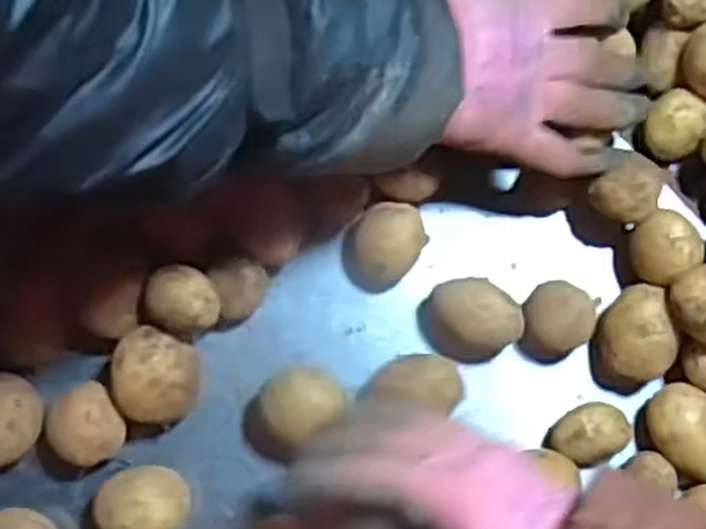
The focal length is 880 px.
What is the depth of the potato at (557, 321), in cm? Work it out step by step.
Edge pixels: (555, 280), (555, 362)
Physical size ≈ 4.9 cm
Size in the image = 362 − 280 = 82 px
Distance from the camera = focal length × physical size / size in the image = 880 × 4.9 / 82 = 52.6 cm
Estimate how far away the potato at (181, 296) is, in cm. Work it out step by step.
Edge pixels: (142, 300), (220, 300)
Physical size ≈ 4.3 cm
Size in the image = 220 − 142 = 78 px
Distance from the camera = focal length × physical size / size in the image = 880 × 4.3 / 78 = 48.5 cm
